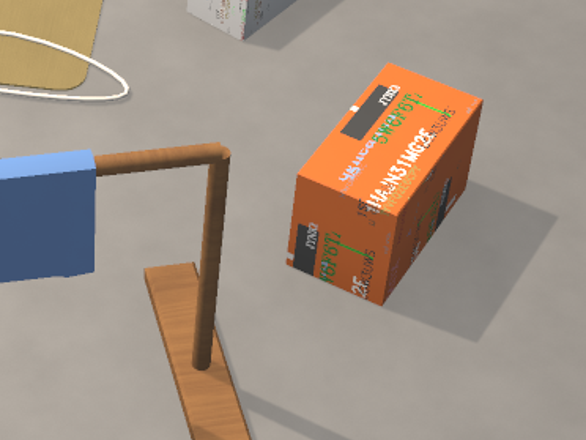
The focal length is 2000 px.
[request] Distance from the spot at x=71, y=268 to the box at x=383, y=183? Use a full sentence.
[reply] Measured point to point, the box at x=383, y=183 and the spot at x=71, y=268 are 8.3 inches apart.
[request] Please compute the straight-line distance between the spot at x=334, y=178 and the spot at x=355, y=114. Use a full sentence.
[reply] In the real scene, the spot at x=334, y=178 and the spot at x=355, y=114 are separated by 2.3 inches, point to point.
[request] Range to the box at x=383, y=183? Use a full sentence.
[reply] The box at x=383, y=183 lies at roughly 44.9 inches from the camera.
[request] Has the spot at x=65, y=238 got more than 30 inches of space between it and the camera? True or false?
[reply] true
[request] Length of the straight line joining the spot at x=65, y=238 and the spot at x=289, y=246? Use a full sentence.
[reply] Measured in 3D, the distance from the spot at x=65, y=238 to the spot at x=289, y=246 is 8.3 inches.
